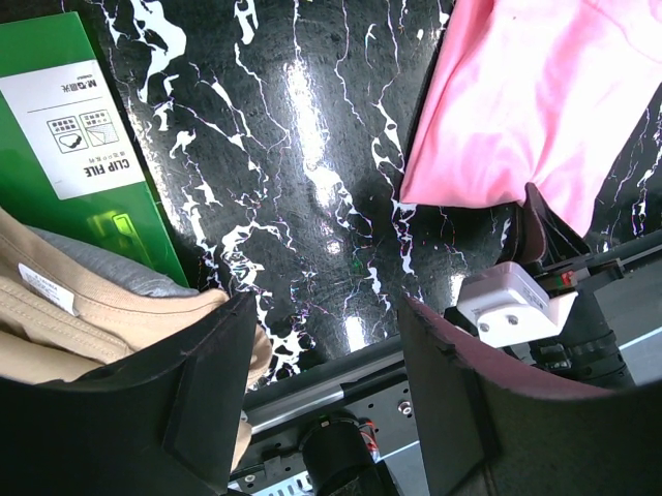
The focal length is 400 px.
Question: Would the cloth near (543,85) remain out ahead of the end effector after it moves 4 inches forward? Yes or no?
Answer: yes

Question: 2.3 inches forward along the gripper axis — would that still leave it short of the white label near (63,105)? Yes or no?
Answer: yes

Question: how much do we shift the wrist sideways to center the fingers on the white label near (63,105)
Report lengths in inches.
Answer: left 5.9 inches

